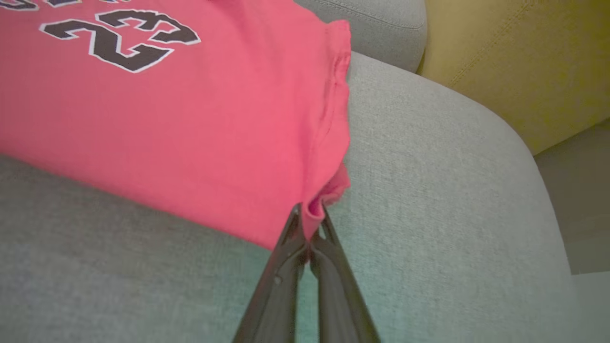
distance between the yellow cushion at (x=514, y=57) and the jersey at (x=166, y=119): 45 centimeters.
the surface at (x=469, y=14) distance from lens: 35 centimeters.
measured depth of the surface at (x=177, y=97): 16 centimeters.
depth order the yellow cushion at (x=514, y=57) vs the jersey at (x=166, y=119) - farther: The yellow cushion.
